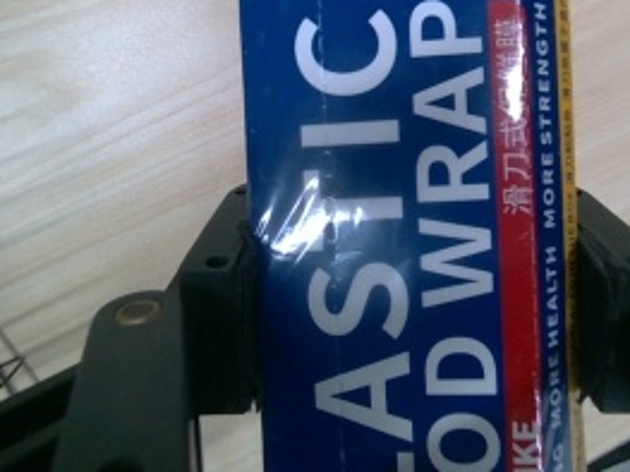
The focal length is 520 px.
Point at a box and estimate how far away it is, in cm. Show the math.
Pixel: (408, 128)
Opposite edges: (249, 188), (570, 177)
Apparent size = sqrt((570 - 249)^2 + (188 - 177)^2) = 321 px
True size ≈ 5.0 cm
Depth = focal length * true size / apparent size = 520 * 5.0 / 321 = 8.1 cm
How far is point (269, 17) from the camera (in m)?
0.081
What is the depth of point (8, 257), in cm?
18.5
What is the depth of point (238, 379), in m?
0.076
